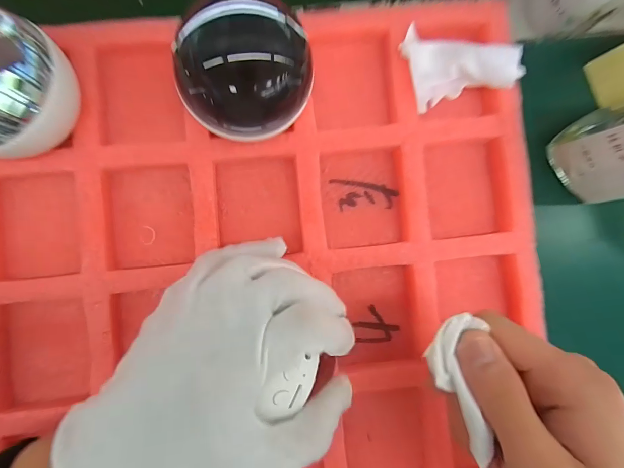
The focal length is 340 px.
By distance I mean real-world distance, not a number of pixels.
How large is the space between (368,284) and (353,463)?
0.390ft

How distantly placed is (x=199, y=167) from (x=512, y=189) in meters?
0.207

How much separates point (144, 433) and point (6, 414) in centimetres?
14.5

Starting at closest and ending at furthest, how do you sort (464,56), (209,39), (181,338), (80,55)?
(181,338) → (209,39) → (80,55) → (464,56)

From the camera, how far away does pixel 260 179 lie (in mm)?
231

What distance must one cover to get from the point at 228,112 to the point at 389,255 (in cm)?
13.3

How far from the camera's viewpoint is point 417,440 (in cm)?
23.5

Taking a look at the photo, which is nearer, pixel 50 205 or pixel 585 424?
pixel 585 424

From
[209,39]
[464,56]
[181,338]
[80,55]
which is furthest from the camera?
[464,56]

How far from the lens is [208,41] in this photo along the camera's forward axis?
0.165 m

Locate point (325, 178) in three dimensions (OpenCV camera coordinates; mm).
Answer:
(9, -39, 237)

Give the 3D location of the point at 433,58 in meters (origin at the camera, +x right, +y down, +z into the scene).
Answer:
(0.083, -0.121, 0.238)

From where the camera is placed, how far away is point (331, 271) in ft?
0.730

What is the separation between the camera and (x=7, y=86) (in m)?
0.140

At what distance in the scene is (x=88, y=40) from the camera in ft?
0.677

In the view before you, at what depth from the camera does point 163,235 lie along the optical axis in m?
0.232

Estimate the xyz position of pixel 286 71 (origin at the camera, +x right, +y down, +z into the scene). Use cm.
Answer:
(-1.4, -8.9, 18.4)

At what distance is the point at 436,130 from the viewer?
23.1 centimetres

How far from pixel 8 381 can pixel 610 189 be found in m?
0.414

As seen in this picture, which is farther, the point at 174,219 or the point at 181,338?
the point at 174,219

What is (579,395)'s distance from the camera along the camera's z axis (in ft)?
0.480

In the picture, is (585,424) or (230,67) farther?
(230,67)

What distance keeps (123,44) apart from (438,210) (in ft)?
0.794
